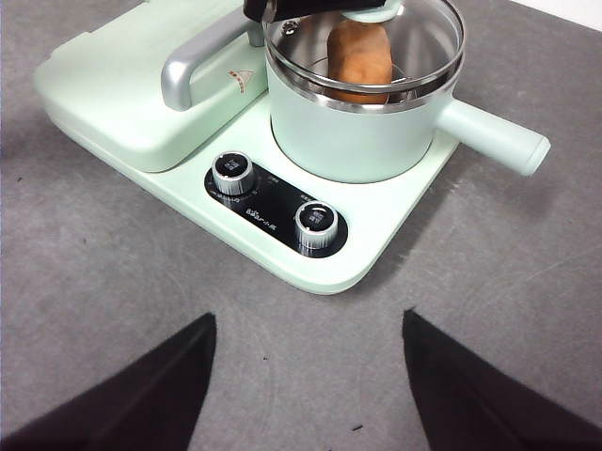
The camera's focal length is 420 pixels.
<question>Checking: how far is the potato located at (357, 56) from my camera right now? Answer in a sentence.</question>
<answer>The potato located at (357, 56) has a depth from the camera of 32.9 cm.</answer>
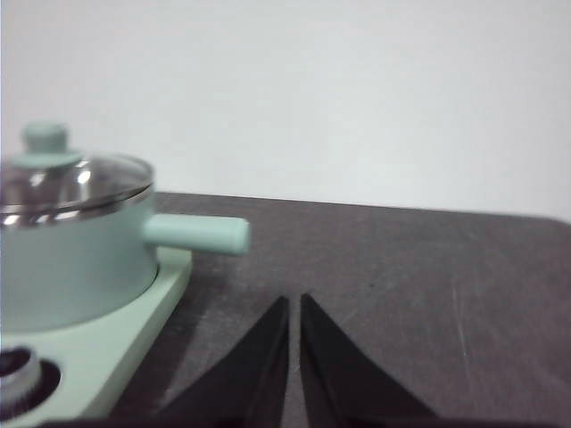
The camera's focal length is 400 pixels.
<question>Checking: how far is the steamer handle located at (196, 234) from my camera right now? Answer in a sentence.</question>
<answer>The steamer handle located at (196, 234) has a depth from the camera of 31.7 cm.</answer>
